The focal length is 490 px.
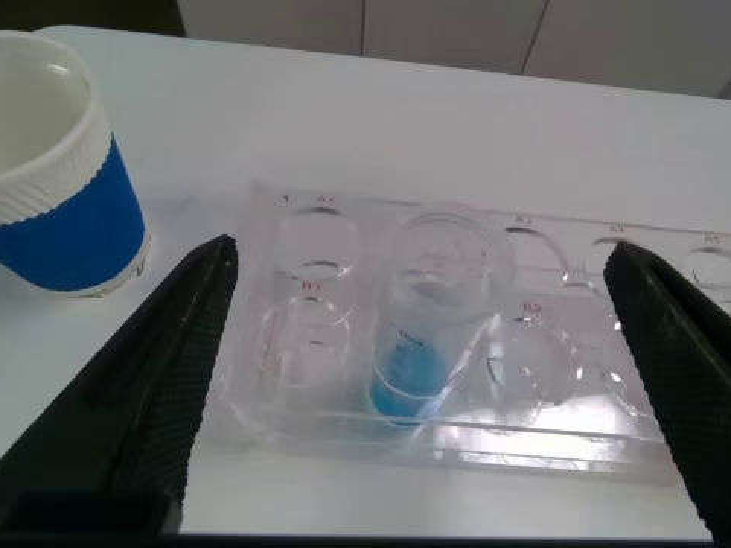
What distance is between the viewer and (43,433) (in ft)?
0.227

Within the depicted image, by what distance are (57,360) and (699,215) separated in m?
0.340

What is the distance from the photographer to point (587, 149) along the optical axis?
0.294 metres

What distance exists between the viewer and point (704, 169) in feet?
0.956

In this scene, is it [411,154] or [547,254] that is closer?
[547,254]

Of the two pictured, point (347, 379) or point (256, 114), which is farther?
point (256, 114)

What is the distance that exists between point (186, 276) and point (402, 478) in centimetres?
14.1

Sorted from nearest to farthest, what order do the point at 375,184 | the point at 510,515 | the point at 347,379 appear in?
the point at 347,379
the point at 510,515
the point at 375,184

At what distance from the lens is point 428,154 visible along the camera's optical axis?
0.287 meters

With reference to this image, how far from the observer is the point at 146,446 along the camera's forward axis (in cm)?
7.4

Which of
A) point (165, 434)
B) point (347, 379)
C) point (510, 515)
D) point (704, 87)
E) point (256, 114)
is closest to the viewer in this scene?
point (165, 434)

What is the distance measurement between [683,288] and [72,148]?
7.07 inches

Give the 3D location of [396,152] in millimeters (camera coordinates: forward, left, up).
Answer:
(287, -18, 71)

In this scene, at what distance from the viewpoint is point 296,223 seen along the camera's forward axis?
0.174 metres

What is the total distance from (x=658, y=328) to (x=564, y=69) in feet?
3.802

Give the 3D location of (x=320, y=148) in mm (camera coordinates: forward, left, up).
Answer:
(286, 26, 73)

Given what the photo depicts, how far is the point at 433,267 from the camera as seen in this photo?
11.3 cm

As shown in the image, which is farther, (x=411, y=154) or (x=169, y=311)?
(x=411, y=154)

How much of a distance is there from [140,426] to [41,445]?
0.49 inches

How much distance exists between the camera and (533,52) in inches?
43.92

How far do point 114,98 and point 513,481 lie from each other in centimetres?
30.2

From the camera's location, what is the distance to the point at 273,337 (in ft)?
0.535

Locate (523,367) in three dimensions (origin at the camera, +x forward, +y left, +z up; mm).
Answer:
(169, -54, -32)
